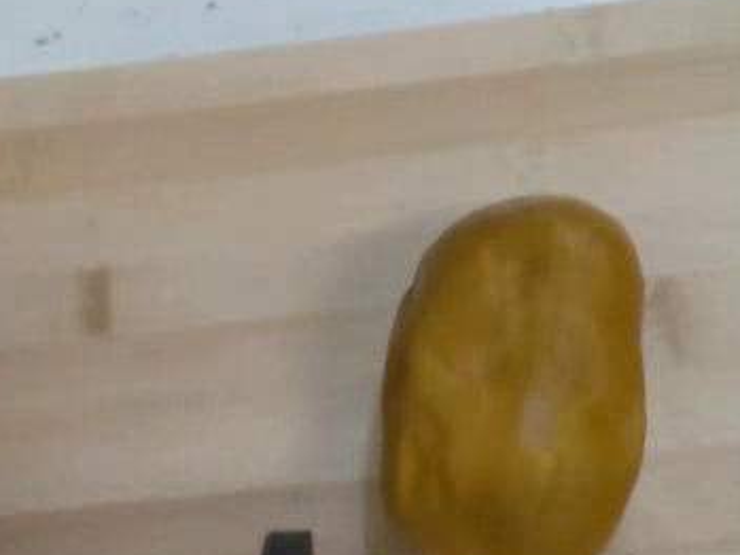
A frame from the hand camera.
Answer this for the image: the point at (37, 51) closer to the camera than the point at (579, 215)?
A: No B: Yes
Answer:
A: No
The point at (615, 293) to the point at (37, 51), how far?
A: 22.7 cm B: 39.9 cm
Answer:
A: 22.7 cm
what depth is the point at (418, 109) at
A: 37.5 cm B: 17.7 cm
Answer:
A: 37.5 cm
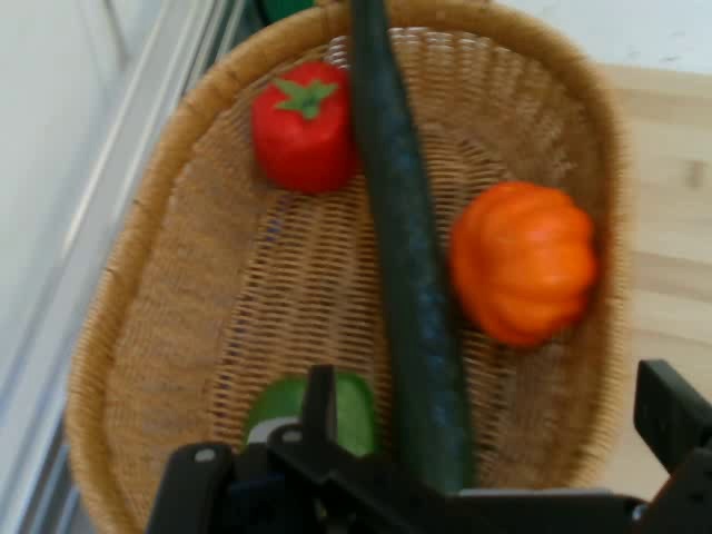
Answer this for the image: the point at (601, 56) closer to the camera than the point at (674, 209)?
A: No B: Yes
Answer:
A: No
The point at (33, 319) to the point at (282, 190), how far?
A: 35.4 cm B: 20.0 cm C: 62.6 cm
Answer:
B: 20.0 cm
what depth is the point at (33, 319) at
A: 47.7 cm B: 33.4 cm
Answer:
A: 47.7 cm
